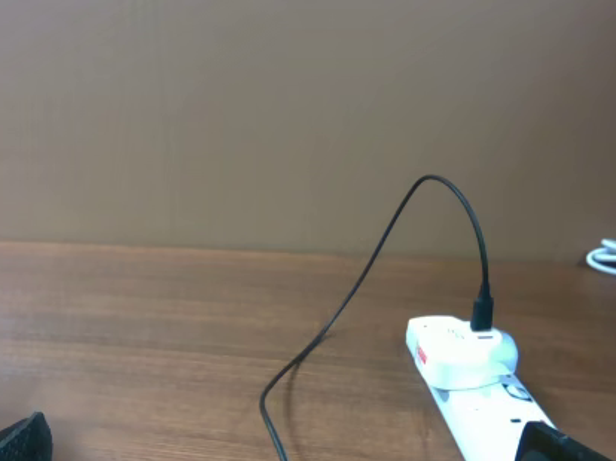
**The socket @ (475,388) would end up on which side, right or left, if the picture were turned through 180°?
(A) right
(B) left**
(B)

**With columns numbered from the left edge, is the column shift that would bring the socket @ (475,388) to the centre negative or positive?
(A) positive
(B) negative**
(B)

